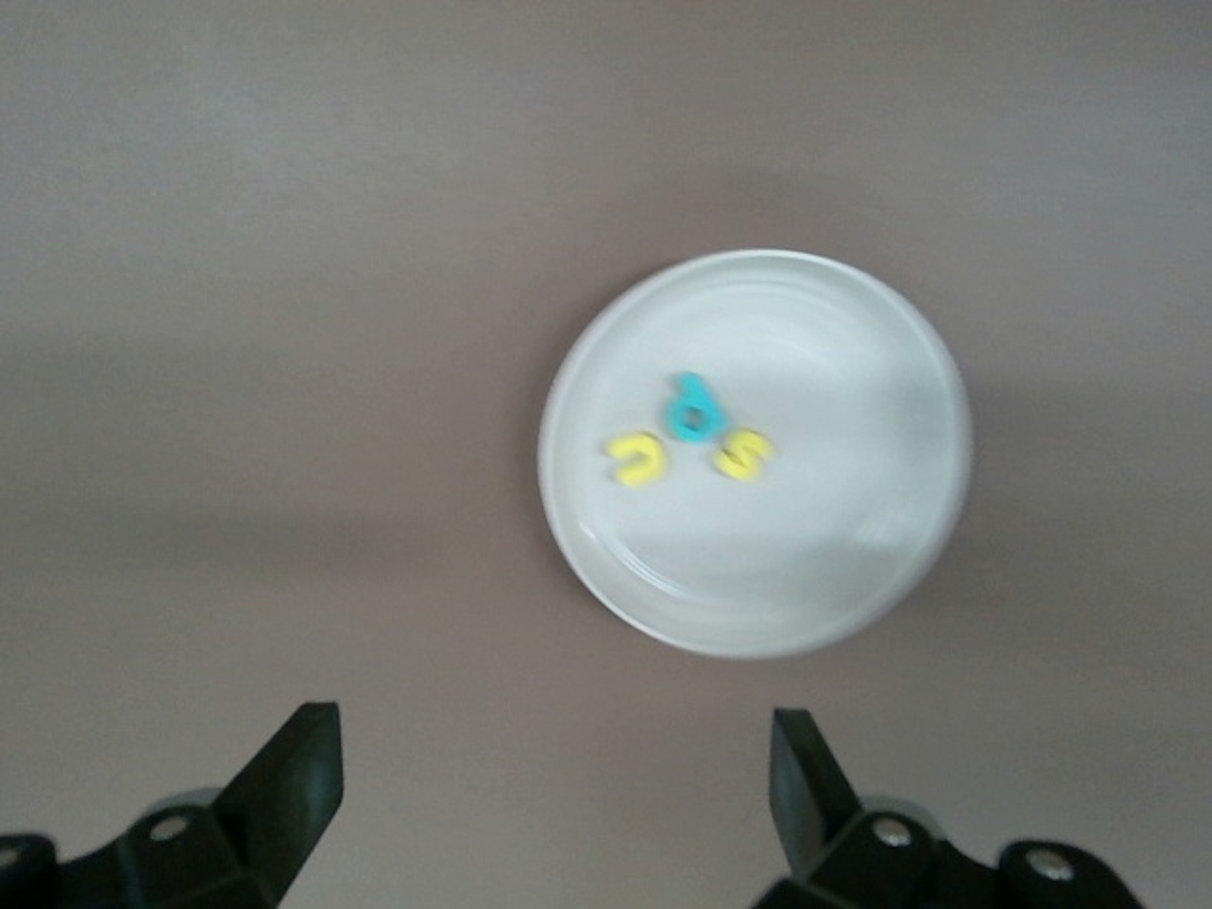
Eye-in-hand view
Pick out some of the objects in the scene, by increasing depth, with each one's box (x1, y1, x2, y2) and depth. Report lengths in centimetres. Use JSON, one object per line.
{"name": "white plate", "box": [540, 250, 970, 657], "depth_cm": 35.4}
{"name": "blue letter", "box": [665, 373, 727, 443], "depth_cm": 35.5}
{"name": "yellow letter", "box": [714, 430, 773, 481], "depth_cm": 35.6}
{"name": "yellow letter", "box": [608, 432, 667, 487], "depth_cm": 35.9}

